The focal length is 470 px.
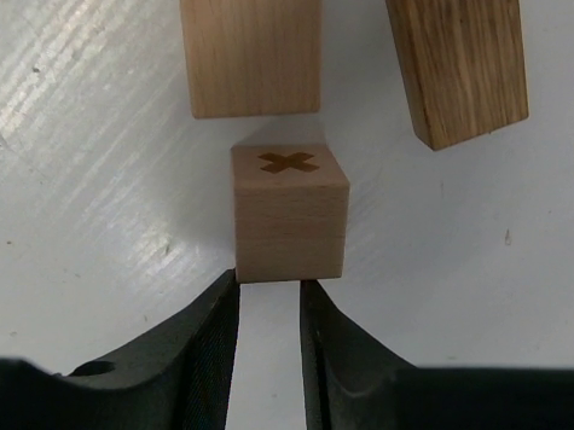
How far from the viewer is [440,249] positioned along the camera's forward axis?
0.169m

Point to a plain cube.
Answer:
(251, 46)

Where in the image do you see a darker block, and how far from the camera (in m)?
[451,30], 0.121 m

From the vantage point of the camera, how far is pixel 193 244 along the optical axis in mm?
156

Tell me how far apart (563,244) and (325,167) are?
0.348ft

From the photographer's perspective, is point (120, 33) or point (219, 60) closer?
point (219, 60)

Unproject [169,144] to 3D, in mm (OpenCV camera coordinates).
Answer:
(-35, -21, 140)

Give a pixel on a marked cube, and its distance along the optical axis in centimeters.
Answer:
(290, 211), 12.3 centimeters

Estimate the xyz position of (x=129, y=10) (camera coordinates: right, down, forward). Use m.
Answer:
(-0.041, -0.053, 0.122)

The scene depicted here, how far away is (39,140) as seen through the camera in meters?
0.135

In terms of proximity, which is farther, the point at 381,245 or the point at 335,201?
the point at 381,245

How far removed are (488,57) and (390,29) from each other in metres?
0.027

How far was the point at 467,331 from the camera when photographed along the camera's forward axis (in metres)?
0.190

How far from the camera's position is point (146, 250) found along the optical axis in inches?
6.10

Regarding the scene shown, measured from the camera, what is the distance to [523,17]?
0.444 feet

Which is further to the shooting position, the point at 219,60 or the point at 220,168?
the point at 220,168

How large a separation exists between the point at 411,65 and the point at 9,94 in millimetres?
110

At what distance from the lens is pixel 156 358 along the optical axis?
0.078 meters

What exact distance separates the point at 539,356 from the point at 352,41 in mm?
159

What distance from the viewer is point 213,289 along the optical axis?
12.3 cm
